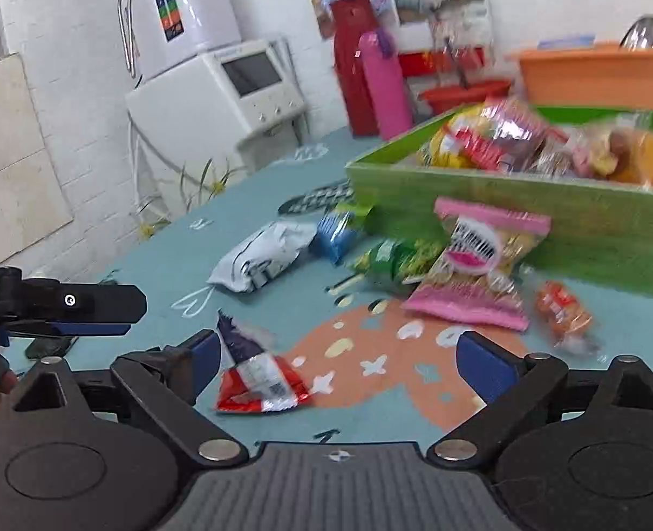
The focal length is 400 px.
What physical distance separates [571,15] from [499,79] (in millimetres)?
204

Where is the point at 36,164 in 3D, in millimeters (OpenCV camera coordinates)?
(-794, -256, 865)

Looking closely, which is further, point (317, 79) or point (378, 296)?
point (317, 79)

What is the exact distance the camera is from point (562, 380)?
0.250 ft

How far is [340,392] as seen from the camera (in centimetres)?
21.7

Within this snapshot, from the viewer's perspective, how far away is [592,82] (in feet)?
1.323

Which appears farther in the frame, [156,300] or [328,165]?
[328,165]

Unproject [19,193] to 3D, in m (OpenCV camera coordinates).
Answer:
(-0.823, -0.174, 0.833)

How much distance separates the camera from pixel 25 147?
2.716ft

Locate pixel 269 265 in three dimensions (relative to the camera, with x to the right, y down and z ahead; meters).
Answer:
(-0.049, 0.000, 0.339)

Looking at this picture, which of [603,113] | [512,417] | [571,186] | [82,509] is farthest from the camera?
[603,113]

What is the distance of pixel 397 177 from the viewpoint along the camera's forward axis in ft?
1.009

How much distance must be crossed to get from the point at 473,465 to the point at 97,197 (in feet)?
3.999

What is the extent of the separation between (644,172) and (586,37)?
0.427 m

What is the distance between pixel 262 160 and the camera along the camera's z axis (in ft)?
3.012

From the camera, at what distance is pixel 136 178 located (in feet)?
3.686

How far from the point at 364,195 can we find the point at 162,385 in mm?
293

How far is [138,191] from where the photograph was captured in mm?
1136

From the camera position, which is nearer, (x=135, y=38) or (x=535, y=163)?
(x=535, y=163)

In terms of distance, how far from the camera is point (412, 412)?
0.190 m

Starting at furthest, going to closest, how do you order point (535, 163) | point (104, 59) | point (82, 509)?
point (104, 59), point (535, 163), point (82, 509)

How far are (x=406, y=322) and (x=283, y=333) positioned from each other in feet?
0.286

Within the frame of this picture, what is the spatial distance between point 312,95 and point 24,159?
80.4cm
